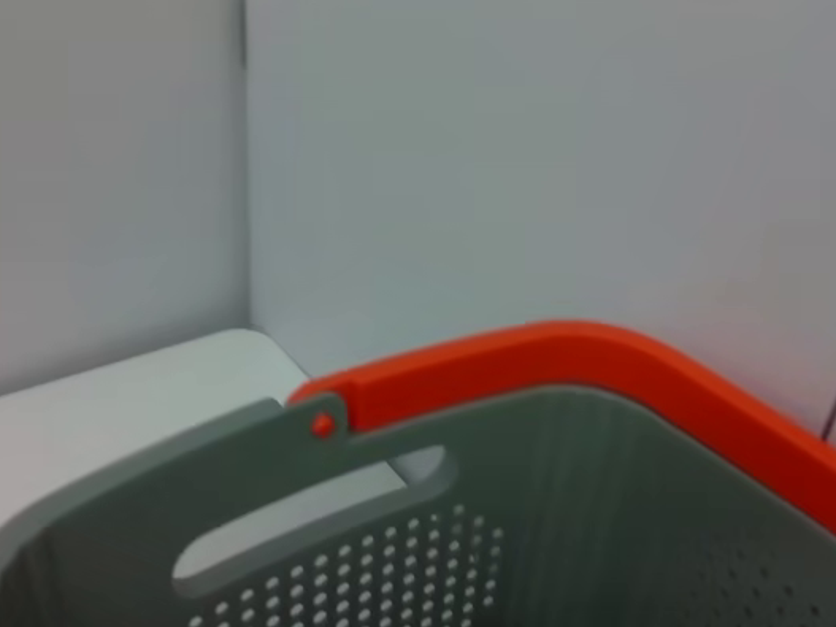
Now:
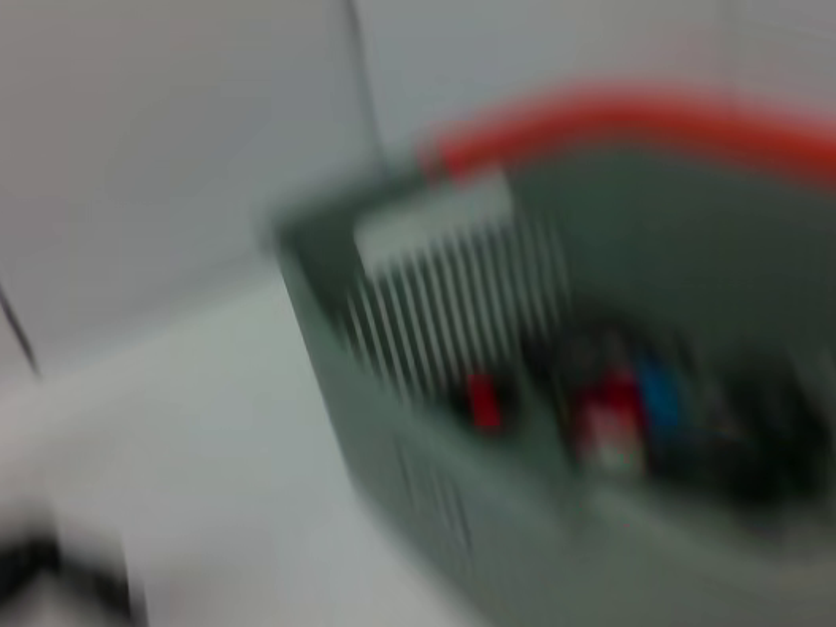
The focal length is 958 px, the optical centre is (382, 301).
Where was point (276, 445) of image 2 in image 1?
out of view
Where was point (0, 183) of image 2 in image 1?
out of view
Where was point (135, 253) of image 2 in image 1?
out of view
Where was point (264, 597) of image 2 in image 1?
out of view
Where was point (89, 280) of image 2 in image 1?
out of view
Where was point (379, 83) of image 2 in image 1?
[297, 265]
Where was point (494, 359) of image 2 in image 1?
out of view
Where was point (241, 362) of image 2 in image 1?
out of view
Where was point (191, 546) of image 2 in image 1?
out of view
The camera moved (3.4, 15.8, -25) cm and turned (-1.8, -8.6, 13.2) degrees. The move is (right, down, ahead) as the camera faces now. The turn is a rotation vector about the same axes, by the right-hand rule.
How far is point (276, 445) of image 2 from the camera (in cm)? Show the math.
Match in image 1: out of view, so can't triangulate
Estimated depth ≈ 60.8 cm
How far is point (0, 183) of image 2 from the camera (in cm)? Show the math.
Match in image 1: out of view, so can't triangulate
Estimated depth ≈ 79.5 cm
